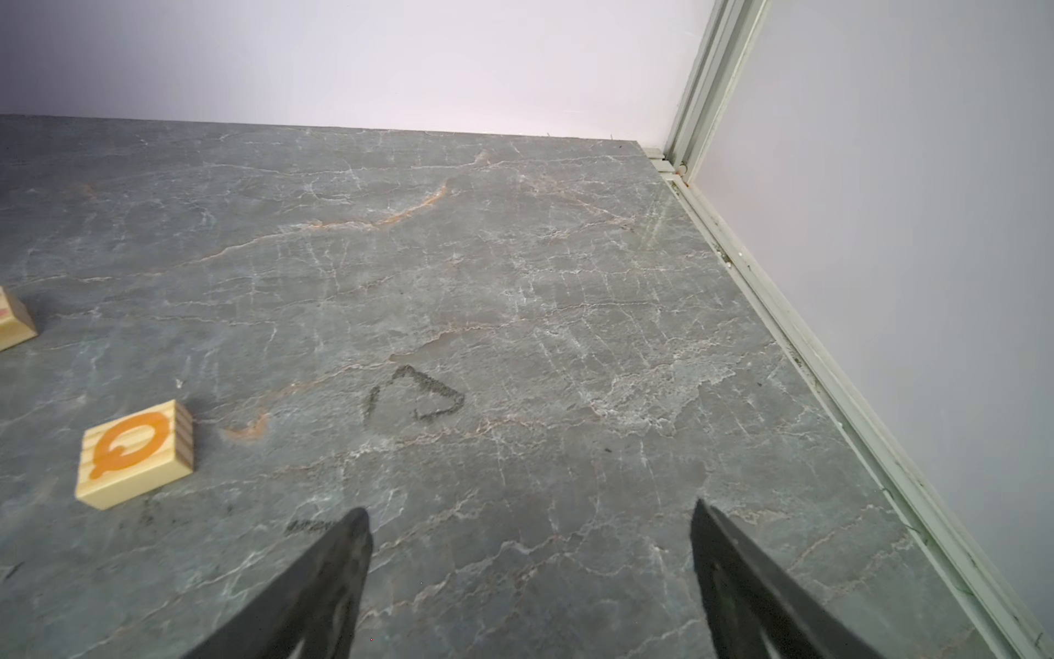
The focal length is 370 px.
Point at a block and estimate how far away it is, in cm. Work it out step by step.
Location: (137, 451)
Opposite edges: (120, 418), (146, 492)
Size in the image = sqrt((146 - 120)**2 + (492 - 418)**2) = 78 px
True size ~ 3.2 cm
Distance from the camera = focal length * true size / size in the image = 370 * 3.2 / 78 = 15.2 cm
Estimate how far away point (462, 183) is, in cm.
33.0
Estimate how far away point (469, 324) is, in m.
0.226
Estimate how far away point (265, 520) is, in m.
0.150
